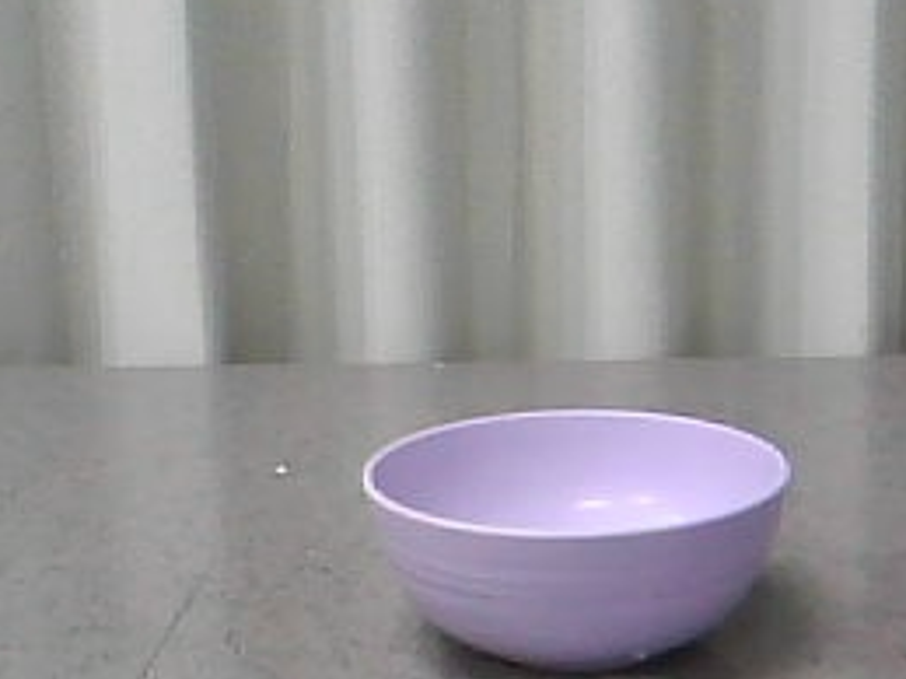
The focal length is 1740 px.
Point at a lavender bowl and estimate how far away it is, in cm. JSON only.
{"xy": [571, 491], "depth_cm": 59.9}
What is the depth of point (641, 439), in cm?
59.8
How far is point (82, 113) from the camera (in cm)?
94.4
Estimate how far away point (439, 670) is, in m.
0.530
